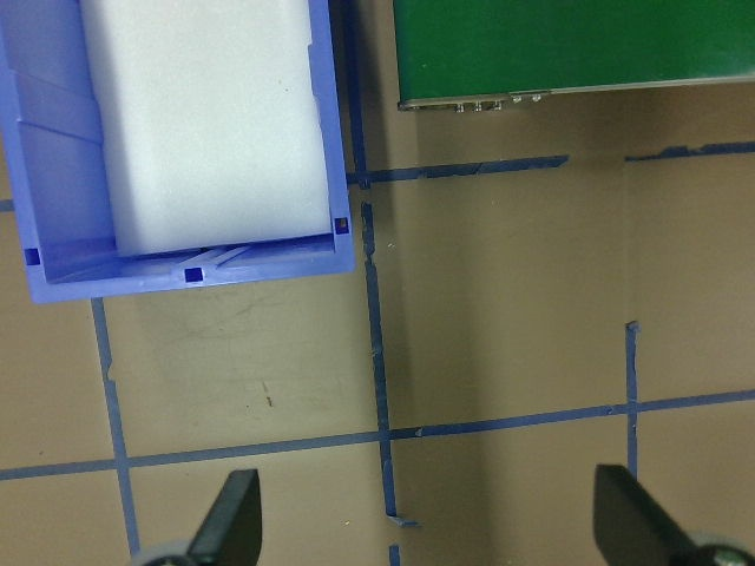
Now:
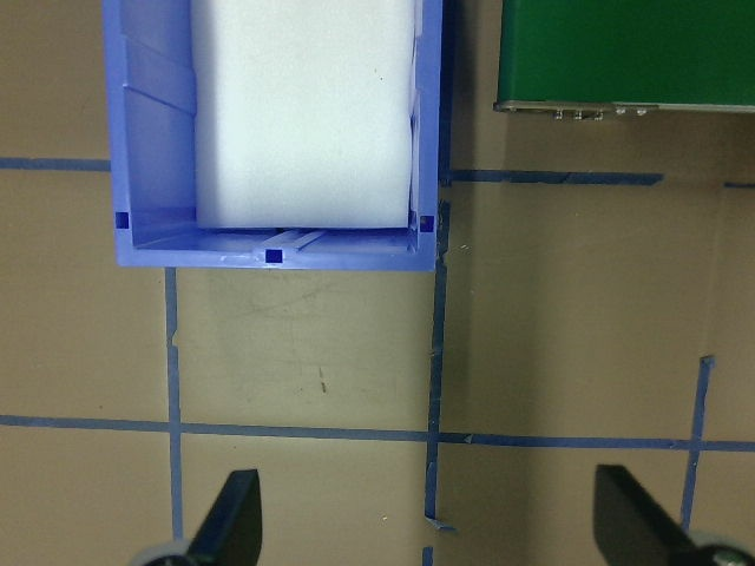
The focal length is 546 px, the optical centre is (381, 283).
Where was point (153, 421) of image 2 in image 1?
[98, 460]
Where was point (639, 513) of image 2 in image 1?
on the gripper
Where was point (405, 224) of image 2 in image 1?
[329, 230]
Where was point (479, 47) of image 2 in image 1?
[380, 51]
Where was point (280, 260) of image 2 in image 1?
[200, 277]
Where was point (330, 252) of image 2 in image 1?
[250, 264]
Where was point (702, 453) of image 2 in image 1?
[639, 414]
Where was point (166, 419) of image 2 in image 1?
[112, 456]
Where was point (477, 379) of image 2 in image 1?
[419, 372]
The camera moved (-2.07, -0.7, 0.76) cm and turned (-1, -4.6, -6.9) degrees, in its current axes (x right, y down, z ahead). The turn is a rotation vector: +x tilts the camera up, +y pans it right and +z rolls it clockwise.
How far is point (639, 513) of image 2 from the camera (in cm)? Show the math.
Same point in image 1: it moves with the camera, so can't triangulate
Depth by eye: about 11.7 cm
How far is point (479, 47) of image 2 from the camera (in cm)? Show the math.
Same point in image 1: (380, 51)
Lens distortion: small
Corrected for the turn = (380, 51) rotated by (1, 4.6, 6.9) degrees = (453, 43)
Disparity in x = 453 - 479 = -26 px
Pixels from centre = 453 - 381 = 72 px
Depth = (focal length * move right - pixels from centre * move ahead) / disparity = (546 * (-2.07) - 72 * 0.76) / (-26) = (-1130.22 - 54.72) / (-26) = -1184.94 / (-26) = 45.6 cm
